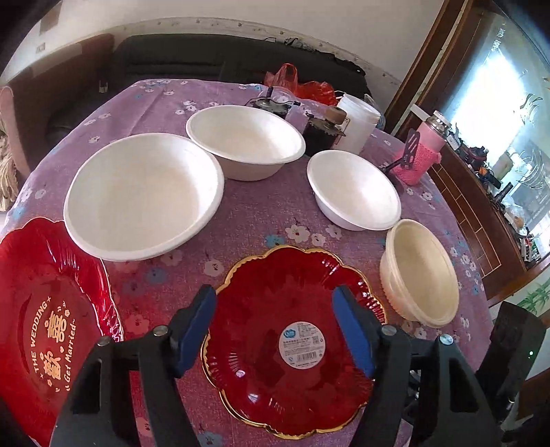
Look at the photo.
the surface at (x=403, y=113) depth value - 1.248 meters.
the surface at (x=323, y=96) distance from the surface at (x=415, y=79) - 0.894 meters.
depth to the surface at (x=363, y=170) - 0.281 meters.
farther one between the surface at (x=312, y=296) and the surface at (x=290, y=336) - The surface at (x=312, y=296).
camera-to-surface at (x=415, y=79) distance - 1.007 meters.
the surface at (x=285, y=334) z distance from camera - 0.168 meters.
